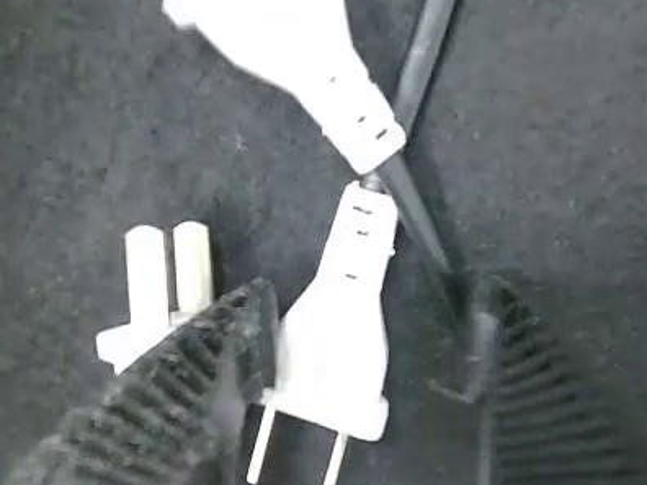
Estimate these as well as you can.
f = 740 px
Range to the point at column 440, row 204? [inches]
4.7in.

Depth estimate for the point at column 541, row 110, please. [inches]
4.5in.

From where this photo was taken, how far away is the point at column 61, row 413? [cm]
13.5cm.

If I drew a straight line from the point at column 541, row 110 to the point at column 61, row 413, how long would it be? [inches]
3.9in.

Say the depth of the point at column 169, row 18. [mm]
116mm.

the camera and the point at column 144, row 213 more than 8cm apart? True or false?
True.

